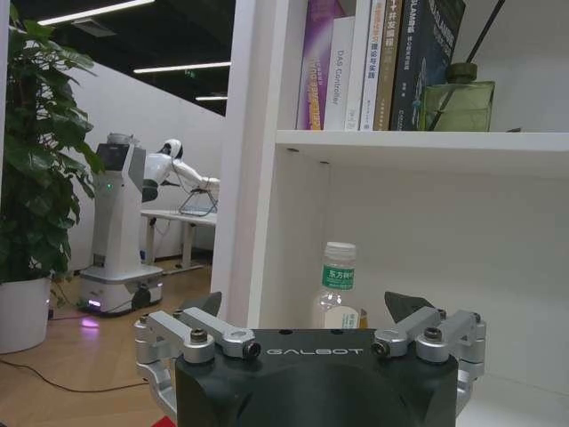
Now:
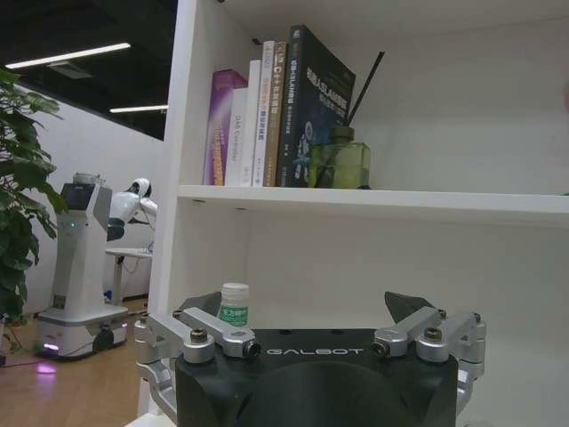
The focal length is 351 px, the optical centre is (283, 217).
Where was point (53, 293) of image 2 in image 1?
[93, 251]
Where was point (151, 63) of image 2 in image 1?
[176, 19]
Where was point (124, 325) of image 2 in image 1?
[160, 284]
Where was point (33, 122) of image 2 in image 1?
[68, 78]
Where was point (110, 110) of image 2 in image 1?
[134, 71]
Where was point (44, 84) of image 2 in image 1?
[67, 44]
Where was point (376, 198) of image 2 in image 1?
[539, 142]
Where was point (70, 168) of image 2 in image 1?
[103, 128]
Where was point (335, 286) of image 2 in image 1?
[428, 248]
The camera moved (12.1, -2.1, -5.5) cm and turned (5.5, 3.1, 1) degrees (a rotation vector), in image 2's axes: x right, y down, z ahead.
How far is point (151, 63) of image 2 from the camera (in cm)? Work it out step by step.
Match in image 1: (176, 19)
Lens distortion: small
With the camera's turn undone = (176, 19) rotated by (-5.5, -3.1, -1) degrees = (157, 60)
Disparity in x = 157 − 151 = 6 px, too small to triangulate
Depth ≈ 600.9 cm
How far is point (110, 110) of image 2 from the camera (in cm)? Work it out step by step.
Match in image 1: (134, 71)
Lens distortion: small
With the camera's turn undone = (134, 71) rotated by (-5.5, -3.1, -1) degrees = (114, 109)
Disparity in x = 114 − 110 = 4 px, too small to triangulate
Depth ≈ 716.3 cm
